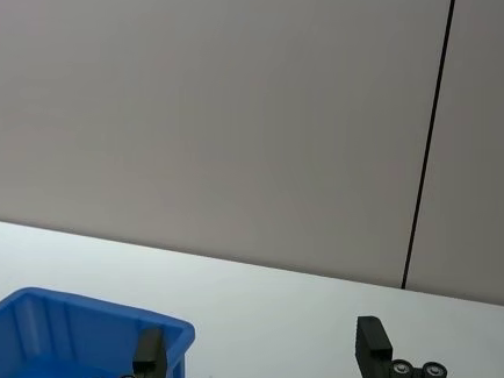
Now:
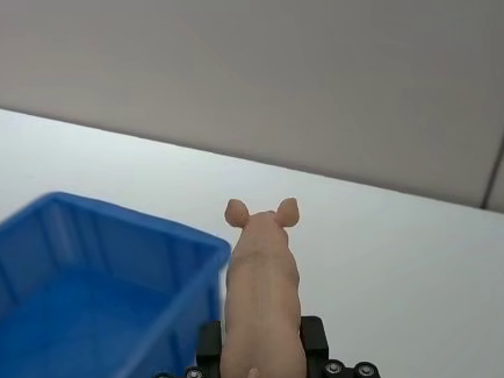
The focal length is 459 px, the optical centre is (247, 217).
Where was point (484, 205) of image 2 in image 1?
[403, 286]
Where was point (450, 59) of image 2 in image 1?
[363, 169]
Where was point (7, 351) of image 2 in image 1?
out of view
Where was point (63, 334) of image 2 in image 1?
out of view
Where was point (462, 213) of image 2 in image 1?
[386, 294]
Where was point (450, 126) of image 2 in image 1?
[368, 221]
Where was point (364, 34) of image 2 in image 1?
[294, 149]
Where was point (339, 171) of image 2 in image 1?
[280, 262]
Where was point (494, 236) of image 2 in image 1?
[413, 312]
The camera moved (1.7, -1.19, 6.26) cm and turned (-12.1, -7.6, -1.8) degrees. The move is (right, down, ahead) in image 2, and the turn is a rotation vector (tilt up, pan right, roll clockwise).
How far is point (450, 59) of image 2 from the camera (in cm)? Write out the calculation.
Same point in image 1: (363, 169)
Lens distortion: small
Corrected for the turn = (363, 169) rotated by (12.1, 7.6, 1.8) degrees = (441, 68)
Disparity in x = 441 - 450 = -9 px, too small to triangulate
Depth by eye ≈ 42.5 cm
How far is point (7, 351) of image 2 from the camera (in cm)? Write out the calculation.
Same point in image 1: out of view, so can't triangulate
Depth by eye ≈ 33.3 cm
